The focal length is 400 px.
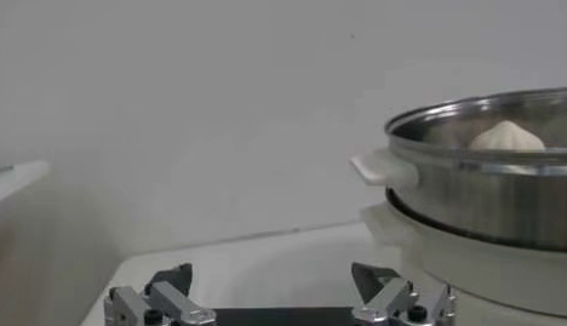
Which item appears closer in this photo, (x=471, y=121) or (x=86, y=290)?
(x=471, y=121)

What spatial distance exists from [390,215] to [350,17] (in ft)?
1.243

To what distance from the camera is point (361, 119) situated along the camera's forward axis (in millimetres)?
691

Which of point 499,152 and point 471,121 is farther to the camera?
point 471,121

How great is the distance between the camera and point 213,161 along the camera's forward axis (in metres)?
0.684

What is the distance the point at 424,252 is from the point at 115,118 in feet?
1.721

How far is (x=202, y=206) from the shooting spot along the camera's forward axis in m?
0.701

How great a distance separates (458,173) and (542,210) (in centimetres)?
5.8

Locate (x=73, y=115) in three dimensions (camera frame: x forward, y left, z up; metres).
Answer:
(0.642, 0.353, 0.079)

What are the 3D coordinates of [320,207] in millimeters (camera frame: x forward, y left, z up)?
(721, -65, -81)

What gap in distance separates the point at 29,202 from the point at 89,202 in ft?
0.349

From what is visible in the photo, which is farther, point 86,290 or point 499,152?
point 86,290

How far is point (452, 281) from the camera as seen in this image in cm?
34.0

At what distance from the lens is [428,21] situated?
26.06 inches

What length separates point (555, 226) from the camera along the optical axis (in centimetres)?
28.3

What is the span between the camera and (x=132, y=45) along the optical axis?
62.7 cm

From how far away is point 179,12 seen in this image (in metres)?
0.623
